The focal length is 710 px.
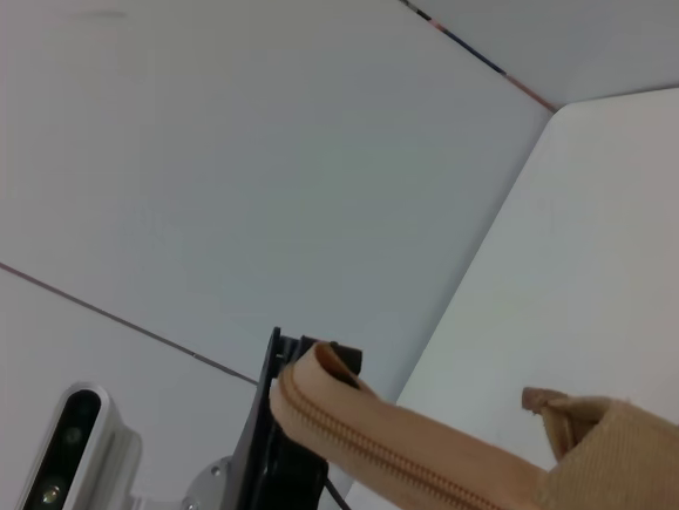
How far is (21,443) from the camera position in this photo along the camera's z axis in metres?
0.65

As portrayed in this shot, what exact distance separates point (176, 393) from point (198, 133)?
0.25m

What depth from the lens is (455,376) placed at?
66.0 cm

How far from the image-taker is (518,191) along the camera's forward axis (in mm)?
724

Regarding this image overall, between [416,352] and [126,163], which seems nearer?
[126,163]

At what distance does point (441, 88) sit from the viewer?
28.64 inches

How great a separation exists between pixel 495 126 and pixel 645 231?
0.26 m

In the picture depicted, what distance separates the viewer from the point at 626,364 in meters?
0.48

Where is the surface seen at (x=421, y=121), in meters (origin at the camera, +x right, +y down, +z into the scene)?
(0.084, -0.137, 0.726)

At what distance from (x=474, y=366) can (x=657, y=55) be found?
0.984ft

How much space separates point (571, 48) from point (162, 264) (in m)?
0.42

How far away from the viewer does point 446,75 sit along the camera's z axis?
28.63 inches

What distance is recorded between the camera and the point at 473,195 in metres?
0.75

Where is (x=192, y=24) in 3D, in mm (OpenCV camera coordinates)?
(-133, -211, 654)

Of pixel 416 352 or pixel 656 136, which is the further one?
pixel 416 352

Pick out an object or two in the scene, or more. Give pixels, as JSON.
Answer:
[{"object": "zipper", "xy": [378, 449]}]

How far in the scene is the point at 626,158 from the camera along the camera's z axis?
1.949 feet

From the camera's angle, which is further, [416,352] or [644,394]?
[416,352]
